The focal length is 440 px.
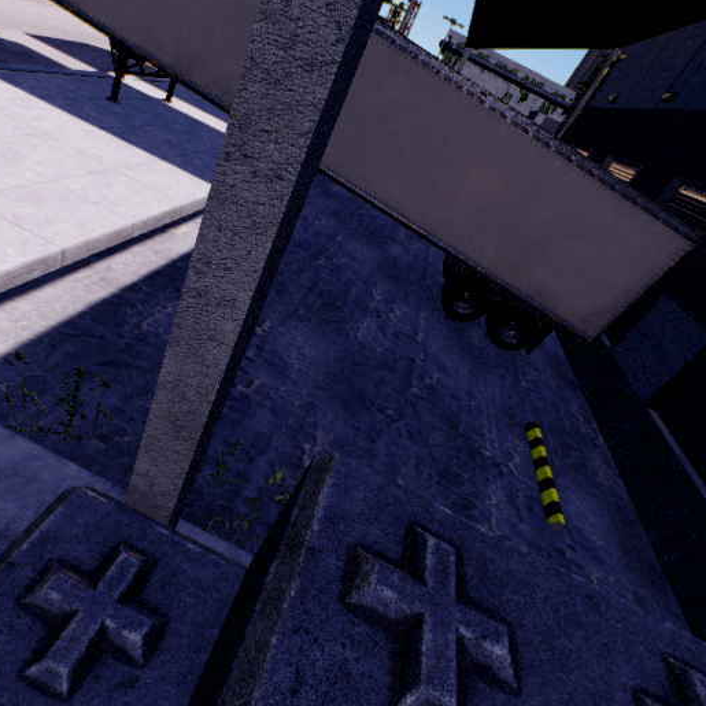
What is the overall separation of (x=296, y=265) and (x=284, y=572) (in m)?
7.53

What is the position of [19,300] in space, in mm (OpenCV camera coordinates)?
(-3586, -565, 4523)

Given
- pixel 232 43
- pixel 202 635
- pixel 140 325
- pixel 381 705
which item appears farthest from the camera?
pixel 232 43

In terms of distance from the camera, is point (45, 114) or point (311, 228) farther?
point (311, 228)

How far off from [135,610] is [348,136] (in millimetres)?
8762

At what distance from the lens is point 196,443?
197 centimetres

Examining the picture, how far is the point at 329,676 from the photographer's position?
44.3 inches

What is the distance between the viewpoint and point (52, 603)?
1.76m

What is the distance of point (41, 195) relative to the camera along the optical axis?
5312mm

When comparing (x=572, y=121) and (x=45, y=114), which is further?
(x=572, y=121)

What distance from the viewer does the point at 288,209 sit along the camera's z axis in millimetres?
1409

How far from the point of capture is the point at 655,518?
266 inches

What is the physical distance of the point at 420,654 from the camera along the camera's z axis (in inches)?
48.1

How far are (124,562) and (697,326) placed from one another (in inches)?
356

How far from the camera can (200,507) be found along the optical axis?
3.91 m

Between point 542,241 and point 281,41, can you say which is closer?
point 281,41

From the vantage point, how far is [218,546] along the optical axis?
3267mm

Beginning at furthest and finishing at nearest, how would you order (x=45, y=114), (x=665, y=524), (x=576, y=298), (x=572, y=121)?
1. (x=572, y=121)
2. (x=576, y=298)
3. (x=45, y=114)
4. (x=665, y=524)

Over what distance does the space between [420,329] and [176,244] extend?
487 cm

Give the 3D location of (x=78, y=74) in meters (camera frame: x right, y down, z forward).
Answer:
(-6.48, -6.57, 9.74)

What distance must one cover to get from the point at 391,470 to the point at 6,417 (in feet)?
13.1

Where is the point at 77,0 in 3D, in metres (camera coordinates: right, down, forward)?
(-5.60, -7.15, 8.31)

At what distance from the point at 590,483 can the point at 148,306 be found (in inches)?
297
